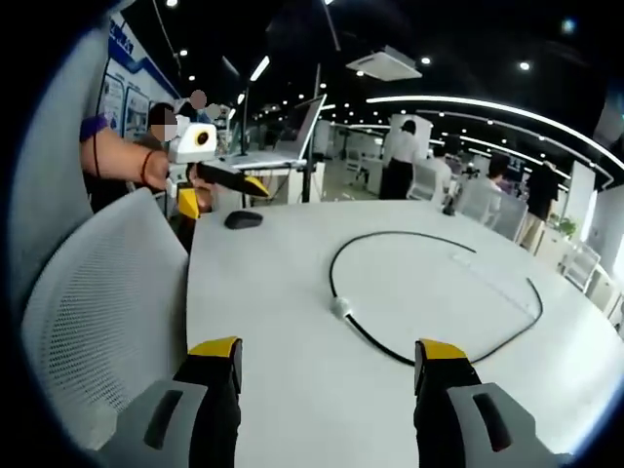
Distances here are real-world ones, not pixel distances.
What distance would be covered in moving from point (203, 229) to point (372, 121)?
5592 mm

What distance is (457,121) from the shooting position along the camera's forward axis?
3787 millimetres

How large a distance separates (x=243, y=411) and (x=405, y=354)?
19.6 cm

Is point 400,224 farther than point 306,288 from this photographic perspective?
Yes

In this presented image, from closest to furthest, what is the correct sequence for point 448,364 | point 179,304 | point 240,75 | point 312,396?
point 448,364 → point 312,396 → point 179,304 → point 240,75

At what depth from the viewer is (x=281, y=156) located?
2.329 ft

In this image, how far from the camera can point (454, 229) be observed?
0.68 m

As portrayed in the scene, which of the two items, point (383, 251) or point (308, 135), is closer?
point (383, 251)

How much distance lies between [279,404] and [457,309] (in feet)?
1.03

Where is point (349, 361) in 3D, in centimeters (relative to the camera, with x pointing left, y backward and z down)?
(-3.1, -20.6, 13.5)

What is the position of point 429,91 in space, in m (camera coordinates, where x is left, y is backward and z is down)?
(-2.234, -2.988, -3.155)

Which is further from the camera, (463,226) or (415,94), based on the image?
(415,94)

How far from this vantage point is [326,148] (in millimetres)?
5078

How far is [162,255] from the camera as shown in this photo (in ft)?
0.90

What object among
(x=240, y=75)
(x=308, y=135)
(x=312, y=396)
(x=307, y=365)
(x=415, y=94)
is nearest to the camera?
(x=312, y=396)

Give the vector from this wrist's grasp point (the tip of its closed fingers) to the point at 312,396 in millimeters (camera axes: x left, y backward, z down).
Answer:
(14, -37, 90)

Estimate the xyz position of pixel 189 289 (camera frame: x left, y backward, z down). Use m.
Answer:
(0.209, -0.272, 0.073)

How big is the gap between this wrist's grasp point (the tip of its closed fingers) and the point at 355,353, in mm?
120

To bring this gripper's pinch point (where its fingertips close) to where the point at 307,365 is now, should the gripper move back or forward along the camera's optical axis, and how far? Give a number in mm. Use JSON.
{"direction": "forward", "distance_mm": 72}

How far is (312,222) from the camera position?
1.830 ft

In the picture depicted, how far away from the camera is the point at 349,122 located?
15.710 ft

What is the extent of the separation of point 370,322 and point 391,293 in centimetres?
8.0

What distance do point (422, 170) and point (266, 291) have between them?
2971mm

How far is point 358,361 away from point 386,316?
9.2cm

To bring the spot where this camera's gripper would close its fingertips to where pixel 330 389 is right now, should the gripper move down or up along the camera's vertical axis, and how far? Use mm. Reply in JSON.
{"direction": "down", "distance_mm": 88}

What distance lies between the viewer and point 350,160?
15.046 feet

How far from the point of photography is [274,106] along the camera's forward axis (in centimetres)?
420.9
